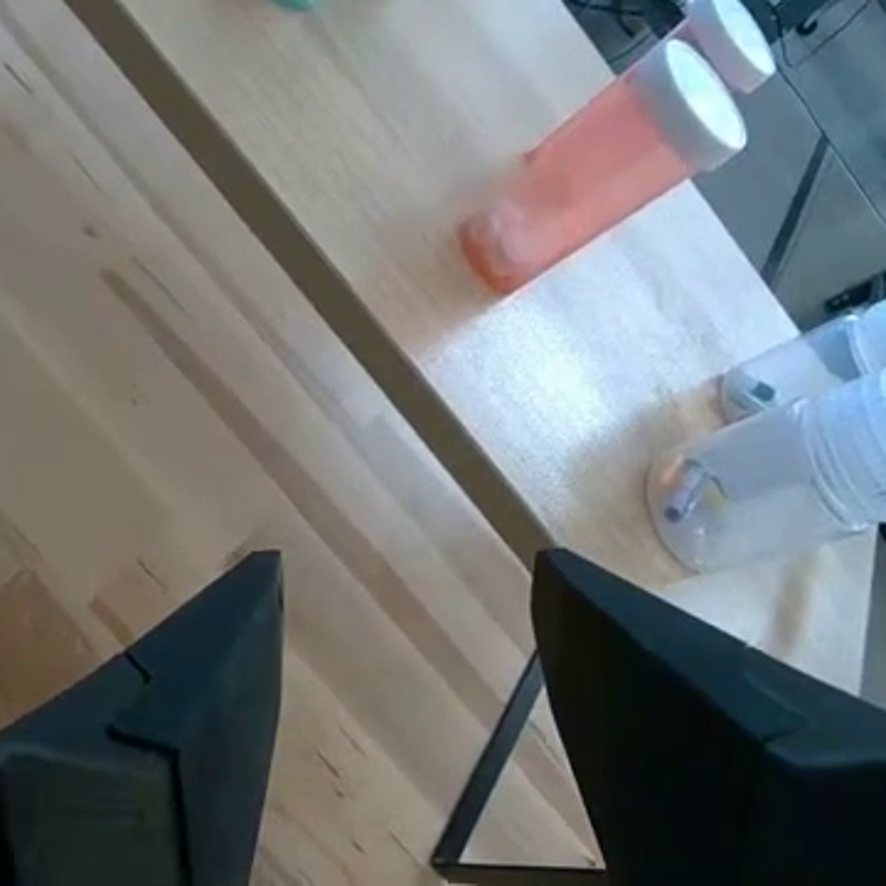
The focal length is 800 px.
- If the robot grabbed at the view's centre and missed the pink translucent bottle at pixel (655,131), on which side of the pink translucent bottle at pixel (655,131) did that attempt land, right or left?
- left
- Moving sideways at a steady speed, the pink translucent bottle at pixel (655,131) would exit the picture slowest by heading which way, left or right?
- left
